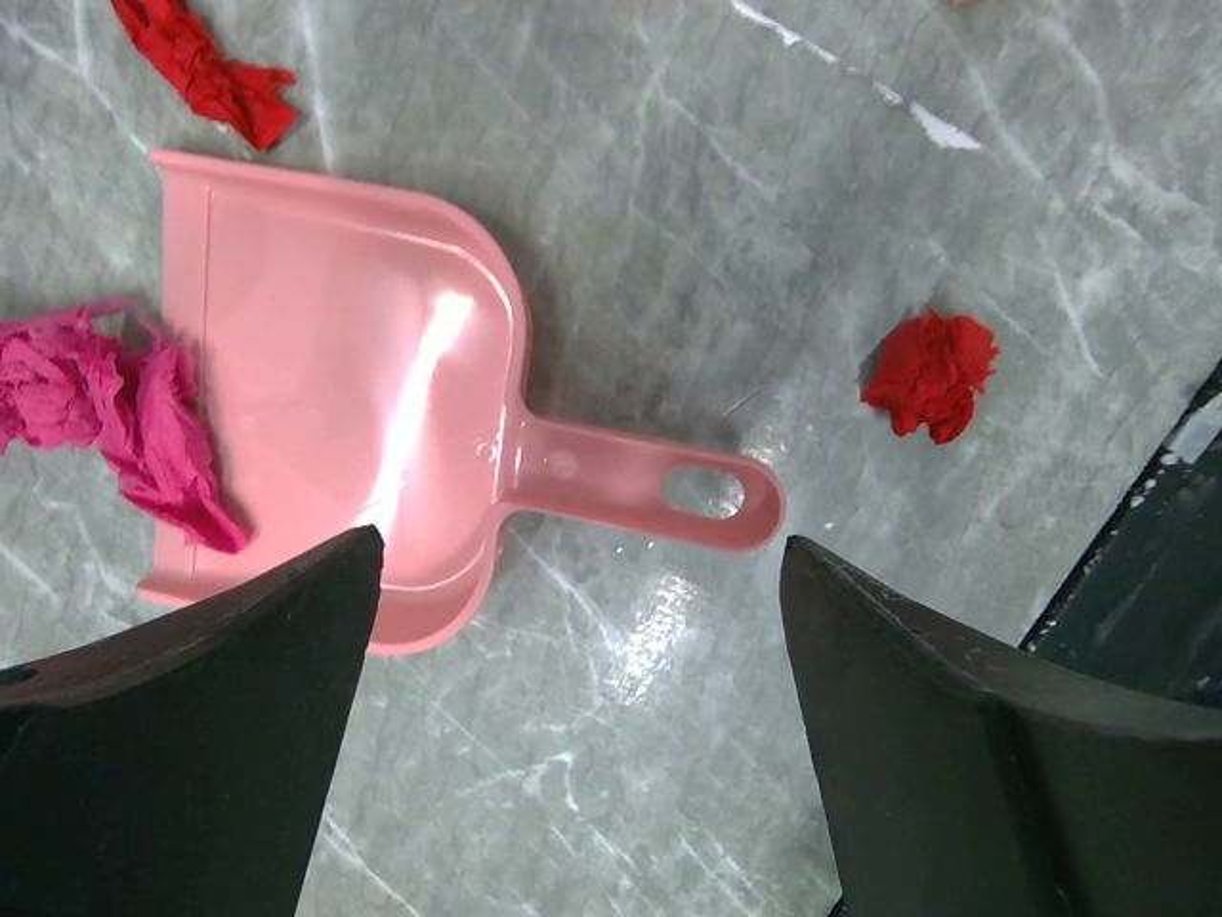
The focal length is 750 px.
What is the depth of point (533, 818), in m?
0.275
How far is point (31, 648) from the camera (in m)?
0.266
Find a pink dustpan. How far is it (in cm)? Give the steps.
Pixel: (354, 314)
Edges: (415, 650), (484, 230)
Size in the image = sqrt((484 - 415)^2 + (650 - 230)^2) = 426 px
Physical size ≈ 12.7 cm
Depth = focal length * physical size / size in the image = 750 * 12.7 / 426 = 22.4 cm
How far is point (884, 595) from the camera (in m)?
0.112
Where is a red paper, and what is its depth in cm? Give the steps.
Pixel: (936, 363)
Edges: (904, 435), (955, 317)
Size in the image = sqrt((955 - 904)^2 + (435 - 317)^2) = 129 px
Physical size ≈ 3.8 cm
Depth = focal length * physical size / size in the image = 750 * 3.8 / 129 = 22.1 cm
